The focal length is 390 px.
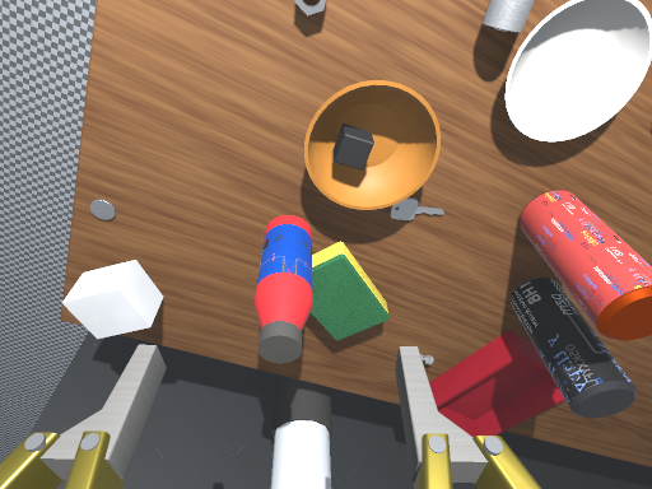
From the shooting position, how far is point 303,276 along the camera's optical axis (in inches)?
11.90

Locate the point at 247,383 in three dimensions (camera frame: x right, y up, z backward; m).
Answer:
(-0.147, -0.262, -0.727)

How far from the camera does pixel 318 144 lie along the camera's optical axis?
1.000 ft

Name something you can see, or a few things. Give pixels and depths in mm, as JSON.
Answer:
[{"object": "block", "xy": [353, 147], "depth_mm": 291}, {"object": "sponge", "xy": [344, 293], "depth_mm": 388}, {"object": "key", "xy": [410, 209], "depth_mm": 358}, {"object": "bowl", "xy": [392, 152], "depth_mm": 322}, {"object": "bottle", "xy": [284, 288], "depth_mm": 284}, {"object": "coin", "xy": [102, 209], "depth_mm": 348}]

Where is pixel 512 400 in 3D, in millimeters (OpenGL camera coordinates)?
(269, -225, -558)

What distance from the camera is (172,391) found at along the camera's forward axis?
0.654 m

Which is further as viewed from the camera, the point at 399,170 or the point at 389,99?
the point at 399,170

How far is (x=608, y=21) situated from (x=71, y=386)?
76.3cm

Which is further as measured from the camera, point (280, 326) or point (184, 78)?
point (184, 78)

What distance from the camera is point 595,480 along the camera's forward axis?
0.954 m

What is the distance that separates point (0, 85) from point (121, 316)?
1.184 meters

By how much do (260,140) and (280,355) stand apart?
170 millimetres

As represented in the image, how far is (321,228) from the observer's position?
0.371 m

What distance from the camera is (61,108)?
3.834 ft

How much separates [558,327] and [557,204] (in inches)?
4.69

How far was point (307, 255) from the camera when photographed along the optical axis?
12.95 inches

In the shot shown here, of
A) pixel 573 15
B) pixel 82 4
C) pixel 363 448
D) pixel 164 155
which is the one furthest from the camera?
pixel 82 4

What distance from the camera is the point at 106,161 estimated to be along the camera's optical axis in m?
0.323
